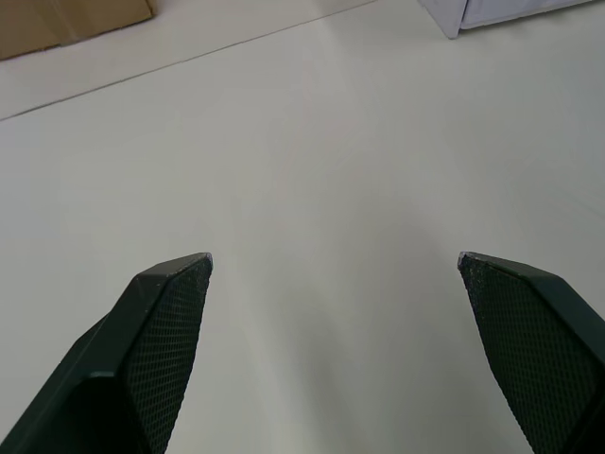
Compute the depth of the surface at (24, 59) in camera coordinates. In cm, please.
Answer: 37.7 cm
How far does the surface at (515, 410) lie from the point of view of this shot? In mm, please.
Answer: 74 mm
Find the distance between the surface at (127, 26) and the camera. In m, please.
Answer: 0.379 m
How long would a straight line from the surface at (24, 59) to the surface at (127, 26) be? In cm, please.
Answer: 11.1 cm
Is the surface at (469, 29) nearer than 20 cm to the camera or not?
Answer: nope
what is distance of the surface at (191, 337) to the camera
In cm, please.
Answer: 8.2 cm
